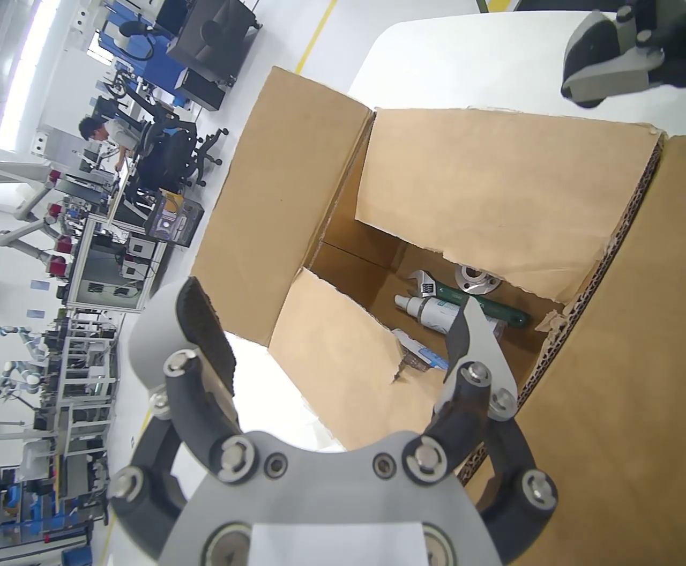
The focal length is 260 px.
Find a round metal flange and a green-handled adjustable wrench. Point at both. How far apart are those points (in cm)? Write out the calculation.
Round metal flange: pixel (474, 278), depth ≈ 31.6 cm
Green-handled adjustable wrench: pixel (502, 315), depth ≈ 28.3 cm
Difference across the image ≈ 4.4 cm
Depth difference = 31.6 - 28.3 = 3.3 cm
Total distance = √(difference across the image² + depth difference²) = √(4.4² + 3.3²) = 5.5 cm
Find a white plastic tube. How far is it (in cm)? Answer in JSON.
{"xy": [429, 310], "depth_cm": 33.9}
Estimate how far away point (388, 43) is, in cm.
49.8
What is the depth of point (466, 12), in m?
1.067
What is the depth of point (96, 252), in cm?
293.9
